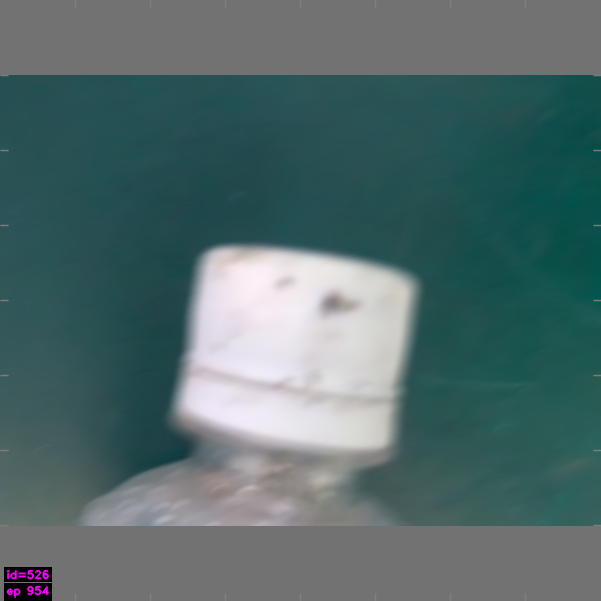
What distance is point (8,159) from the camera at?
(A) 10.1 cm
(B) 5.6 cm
A
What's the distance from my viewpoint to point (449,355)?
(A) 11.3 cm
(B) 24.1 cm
A
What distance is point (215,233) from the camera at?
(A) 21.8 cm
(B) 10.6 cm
B
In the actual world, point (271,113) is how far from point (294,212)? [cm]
1.7 cm.
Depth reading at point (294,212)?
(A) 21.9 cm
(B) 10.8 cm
B
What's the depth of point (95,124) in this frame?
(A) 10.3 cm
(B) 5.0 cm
A
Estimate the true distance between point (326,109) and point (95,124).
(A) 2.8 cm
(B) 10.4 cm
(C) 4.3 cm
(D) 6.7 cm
C
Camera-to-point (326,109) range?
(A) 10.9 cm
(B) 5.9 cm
A
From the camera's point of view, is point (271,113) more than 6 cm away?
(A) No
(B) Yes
B
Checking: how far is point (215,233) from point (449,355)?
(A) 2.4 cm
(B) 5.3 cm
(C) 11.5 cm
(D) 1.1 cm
B
